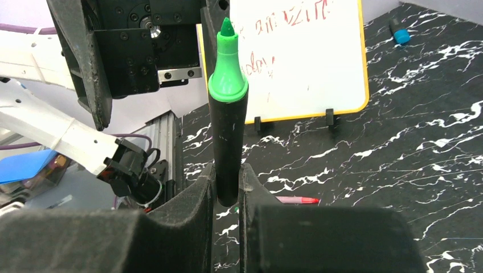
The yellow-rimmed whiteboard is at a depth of 0.475 metres.
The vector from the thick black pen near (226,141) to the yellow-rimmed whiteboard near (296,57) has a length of 0.413 metres.
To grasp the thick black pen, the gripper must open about 0.015 metres.
